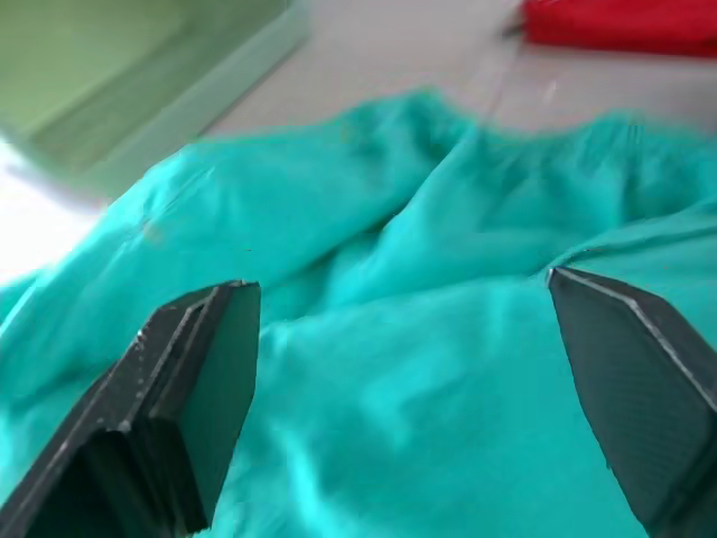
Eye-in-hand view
What is the distance between the camera and the spot at (168,345)? 0.065 m.
how far is it the spot at (549,276) to the spot at (168,345) 0.083 m.
What depth would a depth sensor at the camera report for the spot at (67,147)? 0.293 m.
Kindly provide the distance between the spot at (466,100) and the spot at (503,37). 0.101 m.
